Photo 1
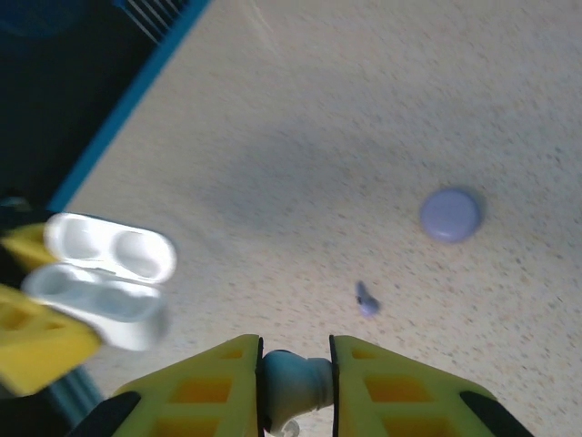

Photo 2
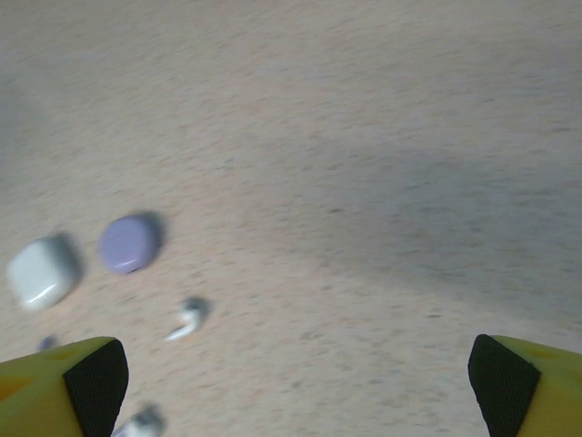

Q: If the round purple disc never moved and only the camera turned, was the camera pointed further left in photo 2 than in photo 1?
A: No
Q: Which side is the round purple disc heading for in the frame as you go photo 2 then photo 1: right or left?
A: Right
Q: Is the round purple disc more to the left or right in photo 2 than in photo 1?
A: Left
